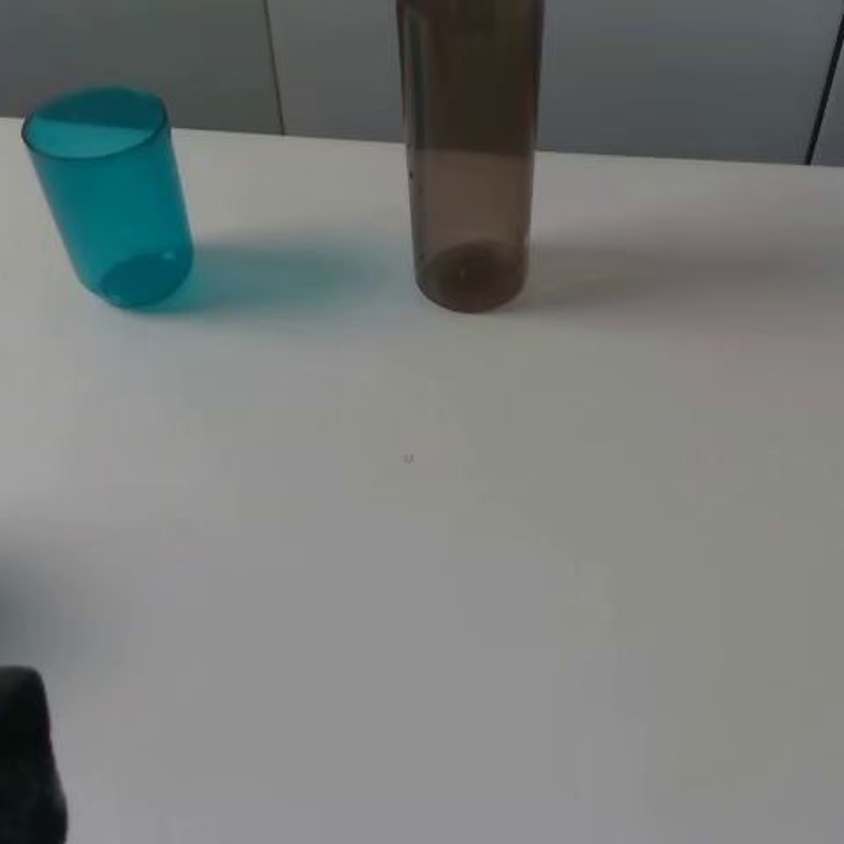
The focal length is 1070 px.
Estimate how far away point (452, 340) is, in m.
0.551
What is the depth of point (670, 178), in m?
0.653
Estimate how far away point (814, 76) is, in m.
0.762
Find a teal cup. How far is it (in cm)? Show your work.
Pixel: (109, 196)
Edge pixels: (80, 89), (162, 299)
Apparent size = sqrt((162 - 80)^2 + (299 - 89)^2) = 225 px
Physical size ≈ 11.3 cm
Depth = focal length * physical size / apparent size = 1070 * 11.3 / 225 = 53.7 cm
